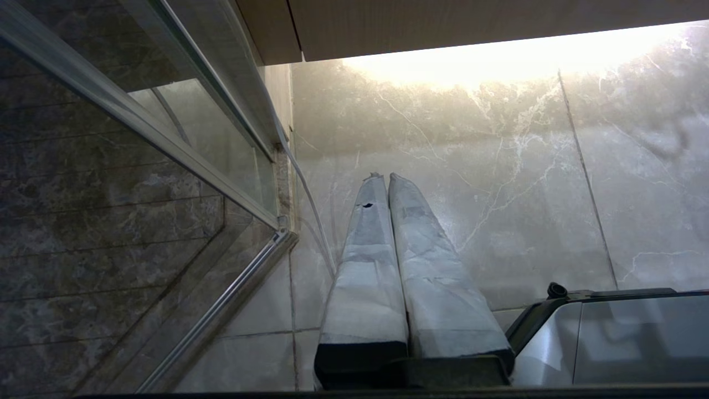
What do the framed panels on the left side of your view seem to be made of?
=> They seem to be made of clear glass set in metal frames.
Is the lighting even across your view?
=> No, bright at the top, dark on the left.
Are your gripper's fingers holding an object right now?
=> No, nothing is held.
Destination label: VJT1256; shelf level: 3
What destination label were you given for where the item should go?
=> VJT1256
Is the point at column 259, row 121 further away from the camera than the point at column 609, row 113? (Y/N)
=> N
